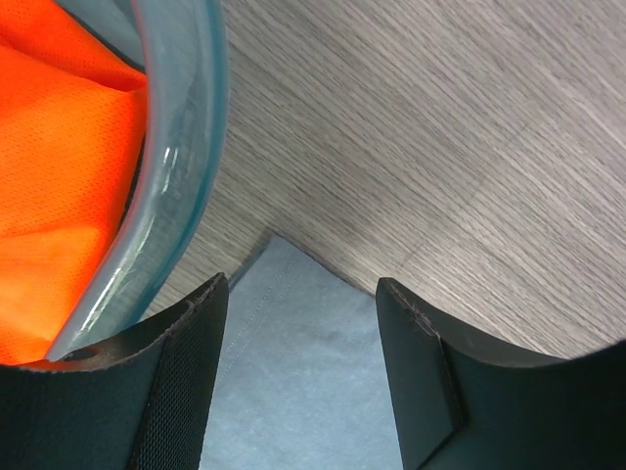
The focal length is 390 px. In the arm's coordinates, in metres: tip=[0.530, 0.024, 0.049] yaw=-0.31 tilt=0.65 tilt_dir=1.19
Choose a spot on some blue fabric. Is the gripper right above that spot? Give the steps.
Blue fabric: pixel (303, 400)
Going straight down, the gripper lands at: (302, 262)
Gap right in the picture ≈ 0.000 m
Gap up in the picture ≈ -0.076 m
Picture right, in the arm's axes = (cos(yaw), sin(yaw)) = (cos(-0.31), sin(-0.31)) = (0.952, -0.305)
Picture up, in the arm's axes = (-sin(yaw), cos(yaw)) = (0.305, 0.952)
Move = gap right × picture right + gap up × picture up = 0.000 × (0.952, -0.305) + (-0.076) × (0.305, 0.952) = (-0.023, -0.072) m
Target = tip + move = (0.530, 0.024) + (-0.023, -0.072) = (0.507, -0.048) m
Length of the move = √((-0.023)² + (-0.072)²) = 0.076 m
Lined up (within 0.02 m)? 0.076 ≥ 0.02, so no
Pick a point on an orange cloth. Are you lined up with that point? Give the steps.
Orange cloth: pixel (72, 102)
Going straight down, the gripper lands at: (302, 262)
Gap right in the picture ≈ -0.070 m
Gap up in the picture ≈ 0.065 m
Picture right, in the arm's axes = (cos(yaw), sin(yaw)) = (cos(-0.31), sin(-0.31)) = (0.952, -0.305)
Picture up, in the arm's axes = (-sin(yaw), cos(yaw)) = (0.305, 0.952)
Move = gap right × picture right + gap up × picture up = -0.070 × (0.952, -0.305) + 0.065 × (0.305, 0.952) = (-0.047, 0.083) m
Target = tip + move = (0.530, 0.024) + (-0.047, 0.083) = (0.483, 0.107) m
Length of the move = √((-0.047)² + 0.083²) = 0.095 m
Lined up (within 0.02 m)? 0.095 ≥ 0.02, so no
